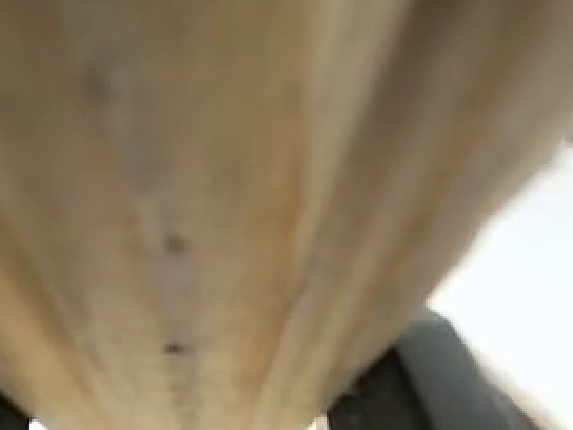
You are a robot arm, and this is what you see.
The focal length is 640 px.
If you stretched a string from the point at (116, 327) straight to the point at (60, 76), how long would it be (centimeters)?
~2.8 cm.

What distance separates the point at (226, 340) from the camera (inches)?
~2.5 in.

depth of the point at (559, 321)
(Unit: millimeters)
~500 mm.

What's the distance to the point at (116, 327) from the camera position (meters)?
~0.061 m.

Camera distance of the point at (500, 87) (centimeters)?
~4.9 cm.

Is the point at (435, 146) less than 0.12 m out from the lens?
Yes.

